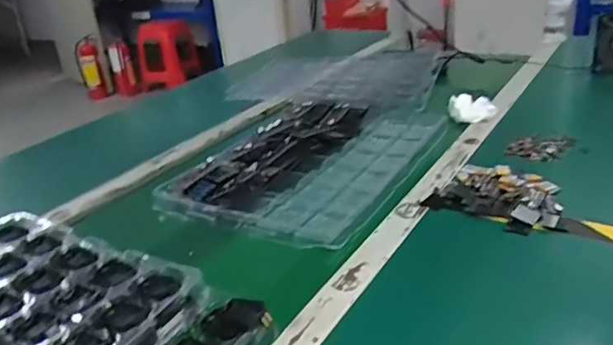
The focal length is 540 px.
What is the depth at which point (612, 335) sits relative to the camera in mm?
714

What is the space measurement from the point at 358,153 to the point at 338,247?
27.7 centimetres

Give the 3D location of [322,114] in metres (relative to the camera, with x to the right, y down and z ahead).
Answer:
(0.031, -0.116, 1.080)

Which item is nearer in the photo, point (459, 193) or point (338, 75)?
point (459, 193)

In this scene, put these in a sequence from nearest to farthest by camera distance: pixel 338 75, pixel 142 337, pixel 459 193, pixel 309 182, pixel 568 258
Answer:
pixel 142 337 → pixel 568 258 → pixel 459 193 → pixel 309 182 → pixel 338 75

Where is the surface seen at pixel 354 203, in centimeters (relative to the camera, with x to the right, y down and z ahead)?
(6.5, 4.2, 73.4)

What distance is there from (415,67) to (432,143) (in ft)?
1.300

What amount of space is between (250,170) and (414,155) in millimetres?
265

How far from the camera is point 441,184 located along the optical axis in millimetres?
769

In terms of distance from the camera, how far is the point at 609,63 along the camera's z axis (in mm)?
1204

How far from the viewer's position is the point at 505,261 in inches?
27.60

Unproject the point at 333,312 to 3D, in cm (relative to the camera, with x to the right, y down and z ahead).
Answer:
(2.7, 14.2, 55.3)

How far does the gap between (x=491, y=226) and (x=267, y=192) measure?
307mm

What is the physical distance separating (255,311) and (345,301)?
3.81 inches

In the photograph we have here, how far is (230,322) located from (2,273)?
281 millimetres

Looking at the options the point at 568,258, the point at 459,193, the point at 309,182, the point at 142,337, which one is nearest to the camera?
the point at 142,337

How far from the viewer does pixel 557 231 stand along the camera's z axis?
0.638 m

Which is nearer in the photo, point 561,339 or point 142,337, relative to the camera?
point 142,337

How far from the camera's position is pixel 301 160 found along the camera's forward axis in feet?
2.864

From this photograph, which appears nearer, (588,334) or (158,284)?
(158,284)

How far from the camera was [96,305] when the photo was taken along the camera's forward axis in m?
0.534

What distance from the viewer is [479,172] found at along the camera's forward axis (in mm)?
778

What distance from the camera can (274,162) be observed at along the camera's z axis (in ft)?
2.831
